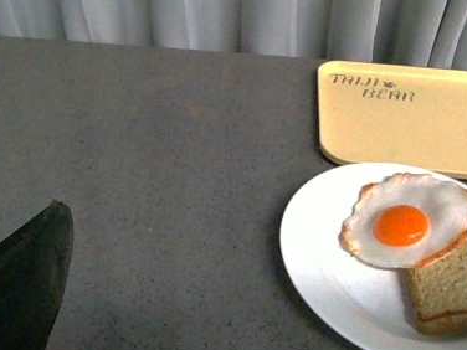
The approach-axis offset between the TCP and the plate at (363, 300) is 16.6 centimetres.
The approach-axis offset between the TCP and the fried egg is 22.0 centimetres.
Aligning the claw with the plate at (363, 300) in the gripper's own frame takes 9.3 centimetres to the right and 22.6 centimetres down.
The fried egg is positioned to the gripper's right.
